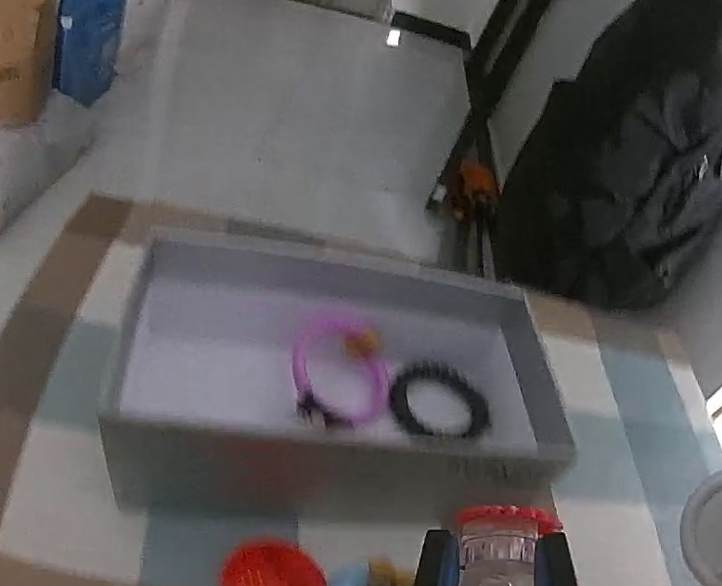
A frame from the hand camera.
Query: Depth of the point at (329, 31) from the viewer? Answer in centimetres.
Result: 201.1 cm
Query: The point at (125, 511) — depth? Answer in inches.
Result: 8.0 in
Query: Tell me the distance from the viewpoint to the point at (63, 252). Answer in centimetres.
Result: 29.6 cm
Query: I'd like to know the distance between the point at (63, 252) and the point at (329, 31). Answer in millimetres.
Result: 1965 mm
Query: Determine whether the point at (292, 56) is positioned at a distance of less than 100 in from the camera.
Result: Yes
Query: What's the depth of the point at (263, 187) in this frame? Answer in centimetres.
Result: 114.7 cm
